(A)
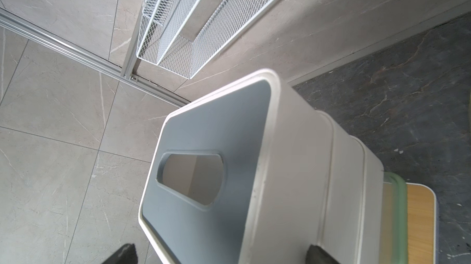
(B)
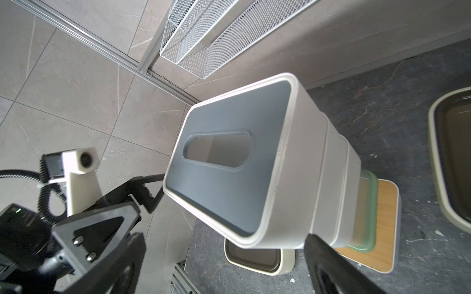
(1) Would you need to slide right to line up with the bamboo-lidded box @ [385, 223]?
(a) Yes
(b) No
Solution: (a)
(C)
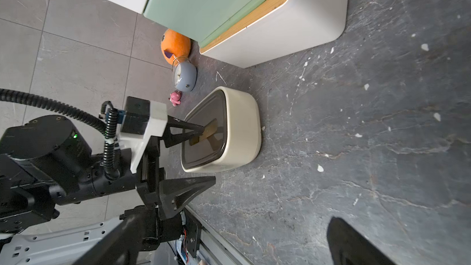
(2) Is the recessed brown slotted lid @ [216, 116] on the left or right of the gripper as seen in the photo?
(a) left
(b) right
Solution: (a)
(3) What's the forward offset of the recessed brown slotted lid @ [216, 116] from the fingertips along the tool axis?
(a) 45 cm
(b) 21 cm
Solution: (b)
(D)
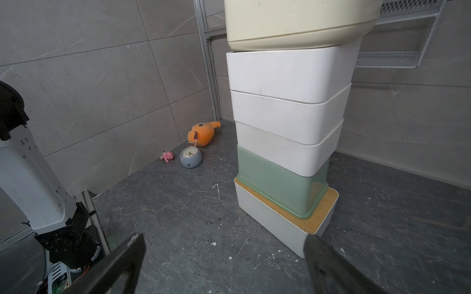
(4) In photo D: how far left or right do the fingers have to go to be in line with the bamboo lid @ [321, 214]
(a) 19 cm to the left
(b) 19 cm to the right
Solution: (b)
